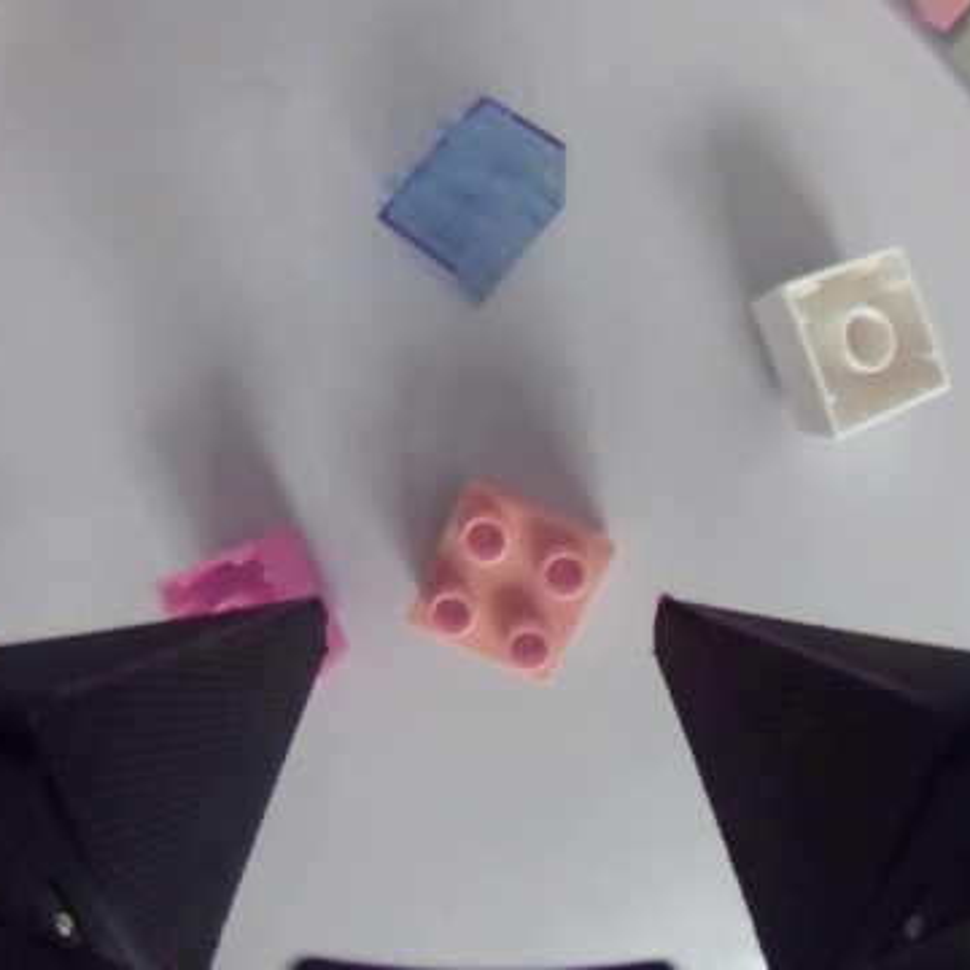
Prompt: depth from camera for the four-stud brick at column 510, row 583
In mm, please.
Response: Relative to the camera, the four-stud brick at column 510, row 583 sits at a depth of 114 mm.

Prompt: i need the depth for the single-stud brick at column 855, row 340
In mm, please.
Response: Measured from the camera, the single-stud brick at column 855, row 340 is 106 mm away.

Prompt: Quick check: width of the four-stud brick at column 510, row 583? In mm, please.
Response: To grasp the four-stud brick at column 510, row 583, the gripper must open about 31 mm.

